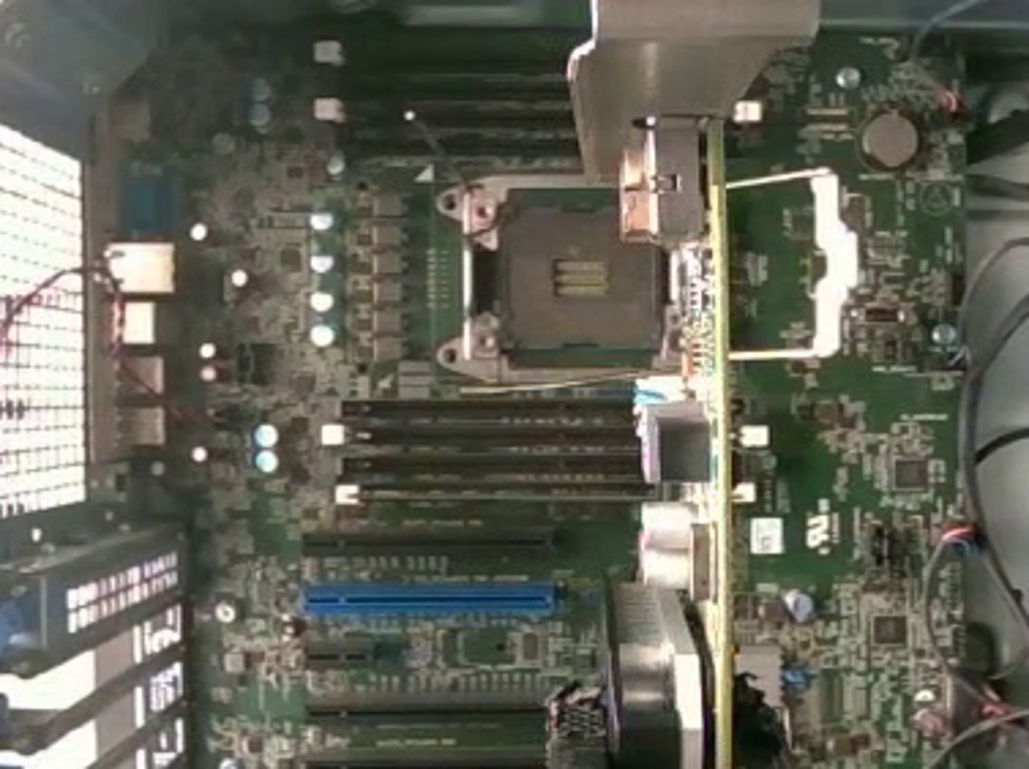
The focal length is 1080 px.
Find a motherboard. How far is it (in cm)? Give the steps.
Location: (413, 374)
Opposite edges: (135, 447), (951, 425)
Size in pixels = sqrt((951 - 135)^2 + (447 - 425)^2) = 816 px
Actual size: about 29.4 cm
Distance = focal length * actual size / size in pixels = 1080 * 29.4 / 816 = 38.9 cm
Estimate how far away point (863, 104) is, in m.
0.394
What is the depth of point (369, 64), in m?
0.381
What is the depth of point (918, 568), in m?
0.398
